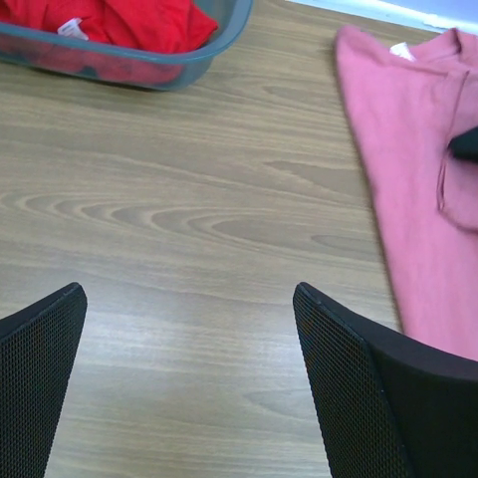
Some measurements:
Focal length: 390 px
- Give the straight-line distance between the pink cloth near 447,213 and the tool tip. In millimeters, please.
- 356 millimeters
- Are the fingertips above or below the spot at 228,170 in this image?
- below
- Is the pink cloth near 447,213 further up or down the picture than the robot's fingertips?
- up
